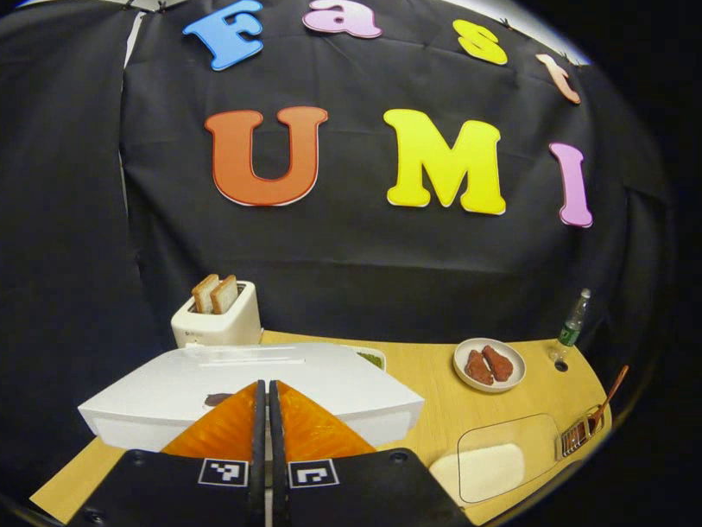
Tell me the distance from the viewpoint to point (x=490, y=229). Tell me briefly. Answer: 70.0 cm or so.
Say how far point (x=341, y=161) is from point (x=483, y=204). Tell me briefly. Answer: Roughly 40.2 cm.
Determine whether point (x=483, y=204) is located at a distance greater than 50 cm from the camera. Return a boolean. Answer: true
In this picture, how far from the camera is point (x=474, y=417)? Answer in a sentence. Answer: That's 41.6 cm.
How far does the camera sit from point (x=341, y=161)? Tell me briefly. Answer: 63.3 cm, roughly.
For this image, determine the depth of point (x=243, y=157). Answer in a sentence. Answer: It's about 60.1 cm away.
